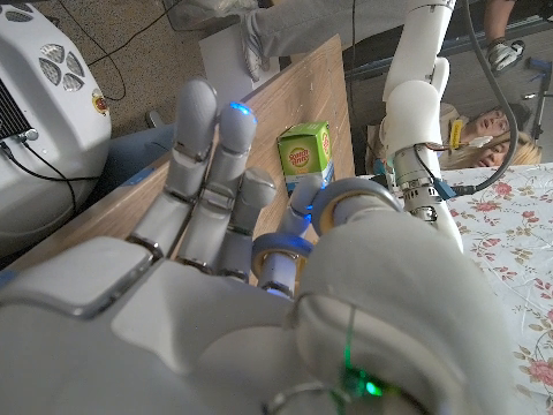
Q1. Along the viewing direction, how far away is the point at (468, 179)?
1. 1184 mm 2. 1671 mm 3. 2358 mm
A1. 1

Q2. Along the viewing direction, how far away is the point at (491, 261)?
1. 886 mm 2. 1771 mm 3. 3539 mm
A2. 1

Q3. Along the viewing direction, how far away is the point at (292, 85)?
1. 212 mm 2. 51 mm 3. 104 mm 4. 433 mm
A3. 4

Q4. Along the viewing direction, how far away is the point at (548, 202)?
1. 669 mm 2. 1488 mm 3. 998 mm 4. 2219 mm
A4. 3

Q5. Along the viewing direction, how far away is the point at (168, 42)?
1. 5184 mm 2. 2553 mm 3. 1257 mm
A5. 3

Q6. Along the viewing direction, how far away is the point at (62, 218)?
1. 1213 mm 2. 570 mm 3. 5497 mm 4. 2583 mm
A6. 2

